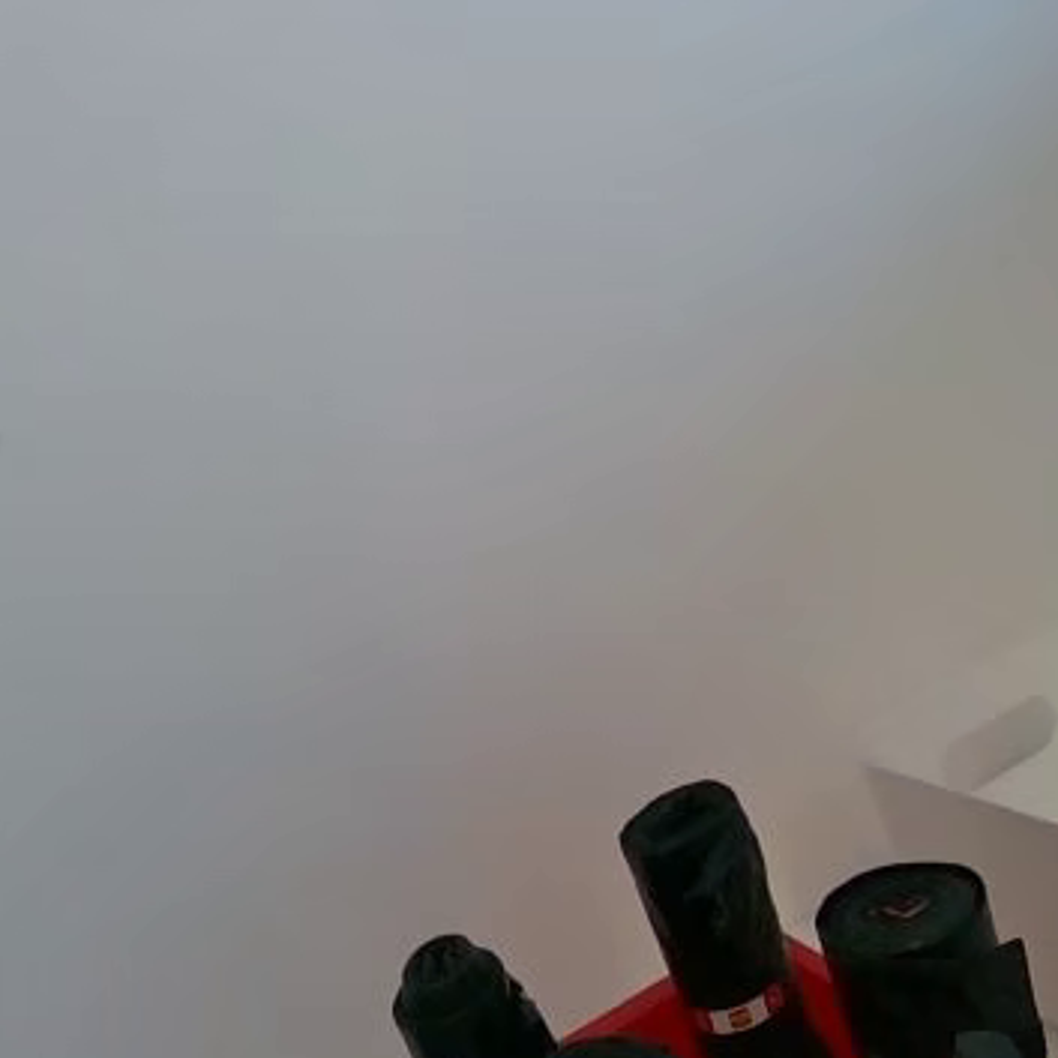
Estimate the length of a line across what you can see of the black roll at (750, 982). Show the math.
True size ~ 3.8 cm
Edge pixels: (689, 1006), (790, 967)
Size in pixels = sqrt((790 - 689)**2 + (1006 - 967)**2) = 108 px
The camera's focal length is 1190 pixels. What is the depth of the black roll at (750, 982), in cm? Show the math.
Distance from the camera = focal length * true size / size in pixels = 1190 * 3.8 / 108 = 41.9 cm
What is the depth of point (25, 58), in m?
0.404
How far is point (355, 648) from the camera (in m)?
0.493
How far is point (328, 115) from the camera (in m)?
0.454
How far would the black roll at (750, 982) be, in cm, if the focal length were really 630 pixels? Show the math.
Distance from the camera = focal length * true size / size in pixels = 630 * 3.8 / 108 = 22.2 cm
